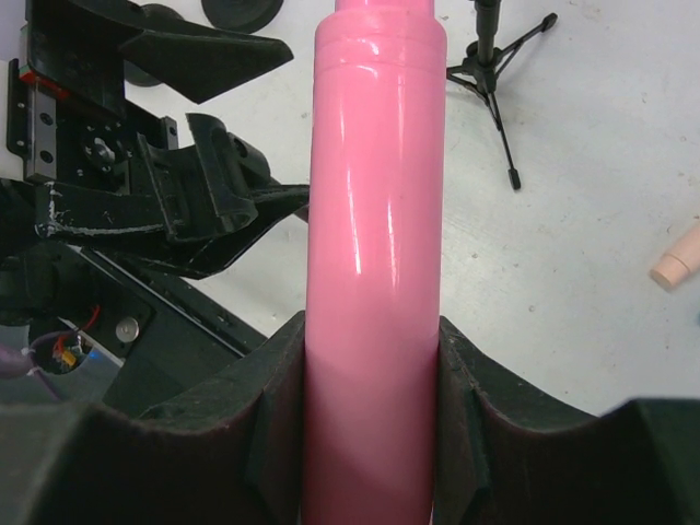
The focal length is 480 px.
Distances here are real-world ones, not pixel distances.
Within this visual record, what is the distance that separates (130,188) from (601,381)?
43.6cm

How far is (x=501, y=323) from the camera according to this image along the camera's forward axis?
47.9 cm

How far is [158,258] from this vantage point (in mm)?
241

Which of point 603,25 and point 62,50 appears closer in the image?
point 62,50

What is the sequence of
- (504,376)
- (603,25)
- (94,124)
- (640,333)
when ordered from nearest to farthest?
(504,376) → (94,124) → (640,333) → (603,25)

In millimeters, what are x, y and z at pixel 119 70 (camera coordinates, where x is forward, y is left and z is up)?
(262, 124, 103)

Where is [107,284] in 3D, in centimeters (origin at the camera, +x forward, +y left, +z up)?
(58.8, 29.1, -2.7)

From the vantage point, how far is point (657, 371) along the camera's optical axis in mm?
436

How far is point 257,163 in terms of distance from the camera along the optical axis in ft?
0.827

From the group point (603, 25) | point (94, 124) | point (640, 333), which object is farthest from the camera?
point (603, 25)

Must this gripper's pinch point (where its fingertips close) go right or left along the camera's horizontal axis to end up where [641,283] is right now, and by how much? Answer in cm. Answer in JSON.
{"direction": "right", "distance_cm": 28.2}

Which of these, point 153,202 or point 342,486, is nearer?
point 342,486

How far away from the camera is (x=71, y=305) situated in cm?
55.1

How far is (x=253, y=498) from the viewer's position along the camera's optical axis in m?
0.076

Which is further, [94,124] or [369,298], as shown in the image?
[94,124]

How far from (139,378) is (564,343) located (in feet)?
1.556

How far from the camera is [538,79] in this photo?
505 mm

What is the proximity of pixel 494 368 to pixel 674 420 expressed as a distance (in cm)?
6.5

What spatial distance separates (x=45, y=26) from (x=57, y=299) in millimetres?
373

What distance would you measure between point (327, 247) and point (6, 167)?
183 mm

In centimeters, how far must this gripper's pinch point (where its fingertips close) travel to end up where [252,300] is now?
41.9

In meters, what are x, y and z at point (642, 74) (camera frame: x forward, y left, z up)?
(0.478, -0.309, 0.199)

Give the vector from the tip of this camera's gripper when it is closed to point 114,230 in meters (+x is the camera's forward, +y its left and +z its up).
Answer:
(0.059, 0.107, 0.032)

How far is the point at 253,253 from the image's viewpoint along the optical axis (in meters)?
0.558

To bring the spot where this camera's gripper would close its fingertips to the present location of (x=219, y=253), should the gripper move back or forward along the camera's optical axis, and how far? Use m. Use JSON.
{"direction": "forward", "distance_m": 0.116}

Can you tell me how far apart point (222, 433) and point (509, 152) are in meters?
0.481

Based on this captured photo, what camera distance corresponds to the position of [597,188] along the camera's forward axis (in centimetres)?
47.4
